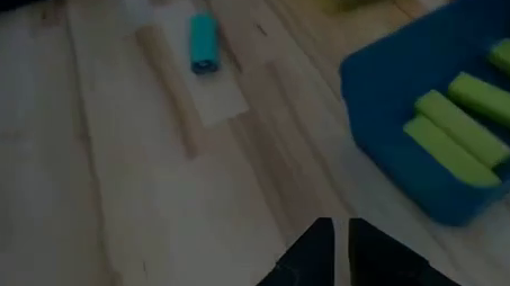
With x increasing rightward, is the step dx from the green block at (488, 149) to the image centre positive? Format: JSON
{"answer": "no"}

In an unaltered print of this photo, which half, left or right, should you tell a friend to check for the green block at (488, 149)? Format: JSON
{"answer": "right"}

